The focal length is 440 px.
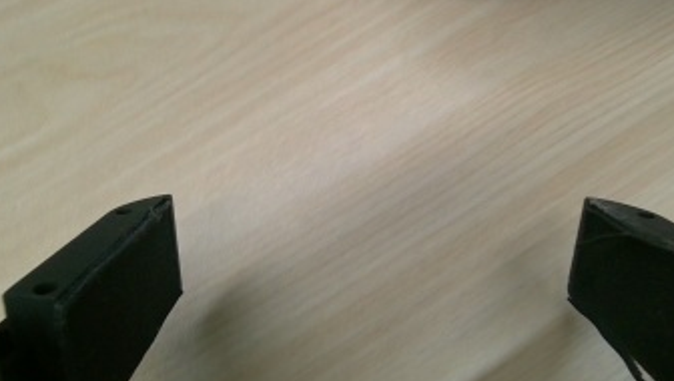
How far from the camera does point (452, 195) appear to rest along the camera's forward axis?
0.116 m

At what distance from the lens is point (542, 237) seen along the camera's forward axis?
0.109m

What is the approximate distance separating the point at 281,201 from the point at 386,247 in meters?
0.031

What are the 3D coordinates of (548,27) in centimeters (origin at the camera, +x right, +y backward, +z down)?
(6.6, -13.6, -5.1)

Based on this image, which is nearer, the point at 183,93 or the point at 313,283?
the point at 313,283

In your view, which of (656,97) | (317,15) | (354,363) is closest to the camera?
(354,363)

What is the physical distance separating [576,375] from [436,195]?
0.171 ft

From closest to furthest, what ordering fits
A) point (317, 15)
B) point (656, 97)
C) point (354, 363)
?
point (354, 363) < point (656, 97) < point (317, 15)

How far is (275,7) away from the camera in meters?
0.148

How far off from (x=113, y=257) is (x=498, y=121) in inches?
4.04

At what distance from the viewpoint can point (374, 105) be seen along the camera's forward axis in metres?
0.129

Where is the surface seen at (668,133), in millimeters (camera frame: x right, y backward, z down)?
(90, -118, -16)

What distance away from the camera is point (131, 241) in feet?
0.239

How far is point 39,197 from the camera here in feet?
0.410

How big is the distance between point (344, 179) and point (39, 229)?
0.284ft

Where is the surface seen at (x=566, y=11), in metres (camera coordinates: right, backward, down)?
(0.073, -0.138, -0.057)

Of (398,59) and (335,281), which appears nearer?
(335,281)

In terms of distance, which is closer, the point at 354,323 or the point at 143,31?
the point at 354,323

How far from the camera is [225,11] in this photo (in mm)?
149

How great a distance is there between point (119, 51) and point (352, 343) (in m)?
0.121

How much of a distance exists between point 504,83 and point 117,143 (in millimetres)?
117

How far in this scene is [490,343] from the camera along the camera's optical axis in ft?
0.329

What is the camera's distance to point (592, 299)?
3.29 inches
